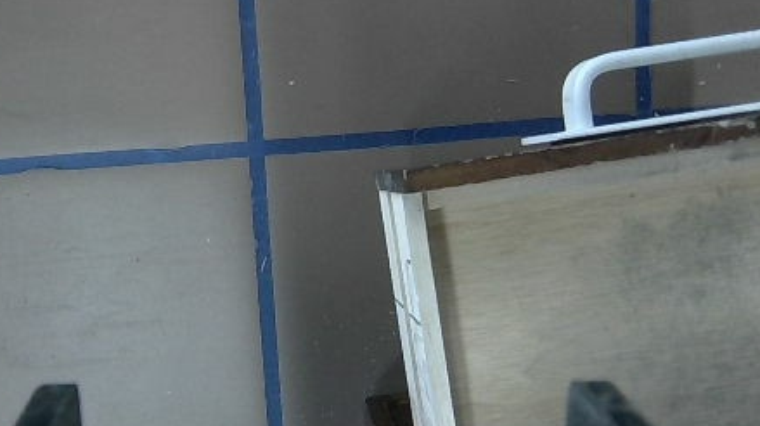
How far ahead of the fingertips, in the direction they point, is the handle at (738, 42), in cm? 21.6 cm
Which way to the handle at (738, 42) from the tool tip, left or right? right
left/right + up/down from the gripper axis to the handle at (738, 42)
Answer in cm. right: 19.1 cm, then up: 6.4 cm
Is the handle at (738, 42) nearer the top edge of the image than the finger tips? yes
